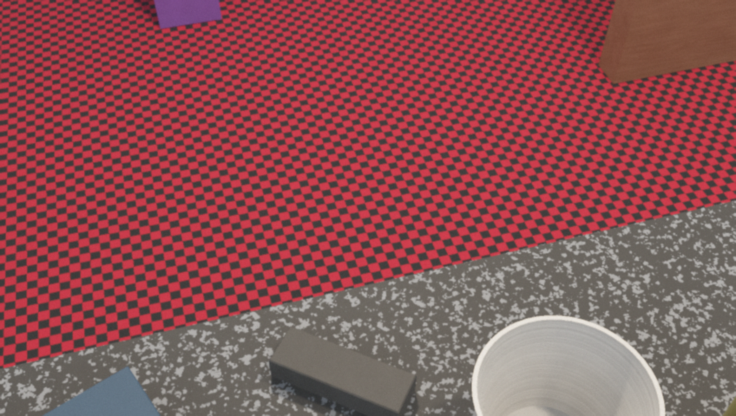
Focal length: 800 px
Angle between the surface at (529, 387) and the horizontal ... 76°
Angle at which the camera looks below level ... 48°
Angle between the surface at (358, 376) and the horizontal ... 0°
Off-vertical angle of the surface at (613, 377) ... 13°
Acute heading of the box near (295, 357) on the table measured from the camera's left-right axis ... 24°
